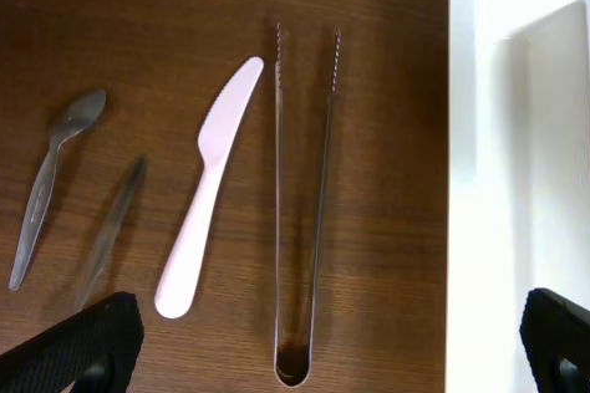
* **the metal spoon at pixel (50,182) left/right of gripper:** left
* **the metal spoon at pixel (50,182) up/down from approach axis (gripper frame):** 4 centimeters down
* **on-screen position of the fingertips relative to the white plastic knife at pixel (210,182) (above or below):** below
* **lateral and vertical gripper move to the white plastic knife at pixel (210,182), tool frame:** 8 centimeters to the left, then 5 centimeters down
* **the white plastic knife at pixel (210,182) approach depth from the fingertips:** 15 centimeters
